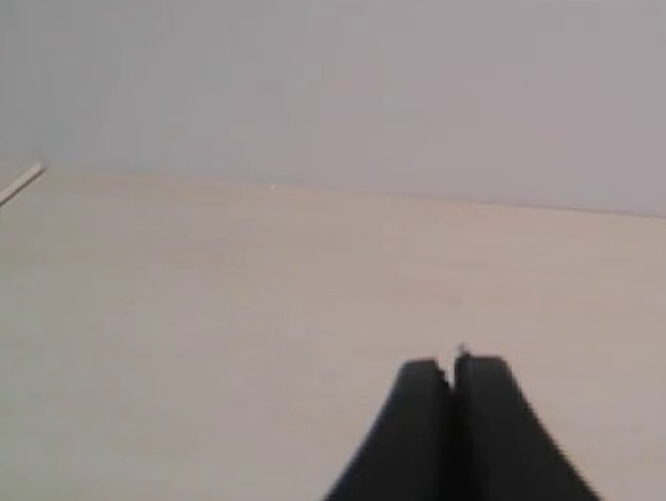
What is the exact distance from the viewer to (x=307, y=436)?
1.558 ft

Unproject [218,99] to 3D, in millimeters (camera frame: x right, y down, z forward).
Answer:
(-83, -110, 698)

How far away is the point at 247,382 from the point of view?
515mm

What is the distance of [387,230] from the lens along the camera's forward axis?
26.25 inches

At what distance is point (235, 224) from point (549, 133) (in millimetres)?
232

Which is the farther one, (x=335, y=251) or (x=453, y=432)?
(x=335, y=251)

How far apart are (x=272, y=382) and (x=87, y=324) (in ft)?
0.40

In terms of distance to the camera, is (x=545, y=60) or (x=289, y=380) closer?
(x=289, y=380)

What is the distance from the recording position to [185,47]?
26.78 inches

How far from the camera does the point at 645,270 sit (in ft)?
2.01

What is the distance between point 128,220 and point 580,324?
324 mm

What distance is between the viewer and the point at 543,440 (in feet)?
0.31

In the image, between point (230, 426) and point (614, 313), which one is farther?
point (614, 313)

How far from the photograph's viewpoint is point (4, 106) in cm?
73.8

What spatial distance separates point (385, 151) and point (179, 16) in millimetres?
173

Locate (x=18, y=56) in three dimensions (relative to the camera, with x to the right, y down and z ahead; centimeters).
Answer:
(-22.6, -14.1, 71.2)

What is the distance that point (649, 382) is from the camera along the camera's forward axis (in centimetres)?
50.6

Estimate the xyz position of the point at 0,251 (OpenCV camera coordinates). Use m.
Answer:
(-0.213, -0.001, 0.648)

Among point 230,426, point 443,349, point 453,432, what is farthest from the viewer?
point 443,349

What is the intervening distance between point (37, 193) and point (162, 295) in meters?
0.19

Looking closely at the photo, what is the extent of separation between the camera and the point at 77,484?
1.483 feet

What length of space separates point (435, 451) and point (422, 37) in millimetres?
574

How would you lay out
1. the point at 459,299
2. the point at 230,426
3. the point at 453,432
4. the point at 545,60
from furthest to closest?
the point at 545,60 > the point at 459,299 > the point at 230,426 > the point at 453,432
